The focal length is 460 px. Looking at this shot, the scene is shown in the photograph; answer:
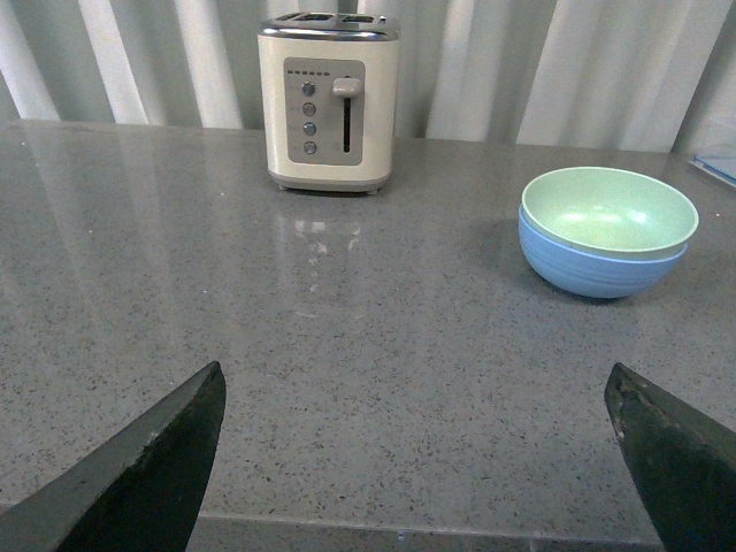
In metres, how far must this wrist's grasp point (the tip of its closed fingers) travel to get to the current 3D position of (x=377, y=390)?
0.20

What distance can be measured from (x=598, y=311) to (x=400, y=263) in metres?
0.17

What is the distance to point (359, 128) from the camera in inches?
19.65

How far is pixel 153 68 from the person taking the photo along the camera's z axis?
76.2 cm

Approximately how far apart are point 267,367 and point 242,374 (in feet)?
0.06

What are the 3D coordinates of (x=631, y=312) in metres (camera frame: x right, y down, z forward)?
(0.220, 0.024, 0.379)

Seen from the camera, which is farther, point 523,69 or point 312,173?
point 523,69

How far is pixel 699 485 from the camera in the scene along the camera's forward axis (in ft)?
0.25

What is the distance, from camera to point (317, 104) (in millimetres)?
485

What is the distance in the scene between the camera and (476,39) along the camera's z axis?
2.310 ft

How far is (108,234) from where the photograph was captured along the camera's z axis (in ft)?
1.52

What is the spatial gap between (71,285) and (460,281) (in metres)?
0.33

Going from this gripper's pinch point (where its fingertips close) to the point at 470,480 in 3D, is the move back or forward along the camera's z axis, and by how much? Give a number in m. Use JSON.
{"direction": "forward", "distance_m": 0.142}

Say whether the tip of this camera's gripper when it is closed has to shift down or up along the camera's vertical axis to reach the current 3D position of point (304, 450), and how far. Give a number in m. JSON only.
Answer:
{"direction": "down", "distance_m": 0.072}

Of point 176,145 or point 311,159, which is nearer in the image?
point 311,159

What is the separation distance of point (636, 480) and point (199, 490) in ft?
0.28

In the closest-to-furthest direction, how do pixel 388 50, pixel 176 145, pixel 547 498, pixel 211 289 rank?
pixel 547 498 → pixel 211 289 → pixel 388 50 → pixel 176 145

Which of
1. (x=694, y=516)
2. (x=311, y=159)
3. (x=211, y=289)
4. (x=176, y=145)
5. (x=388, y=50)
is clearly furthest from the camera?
(x=176, y=145)

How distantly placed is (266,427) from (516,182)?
0.50m

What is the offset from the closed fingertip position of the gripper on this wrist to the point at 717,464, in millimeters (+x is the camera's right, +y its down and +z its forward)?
(47, 8, -29)

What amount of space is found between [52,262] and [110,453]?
0.42 metres

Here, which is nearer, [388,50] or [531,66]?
[388,50]

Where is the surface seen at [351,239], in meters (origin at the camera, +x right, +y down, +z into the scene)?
(-0.017, -0.044, 0.469)

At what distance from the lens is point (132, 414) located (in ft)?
0.89

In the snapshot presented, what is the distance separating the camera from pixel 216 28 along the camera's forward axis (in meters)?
0.71

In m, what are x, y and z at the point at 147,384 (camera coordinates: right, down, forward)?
(-0.141, 0.065, 0.292)

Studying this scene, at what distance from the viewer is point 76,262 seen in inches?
16.31
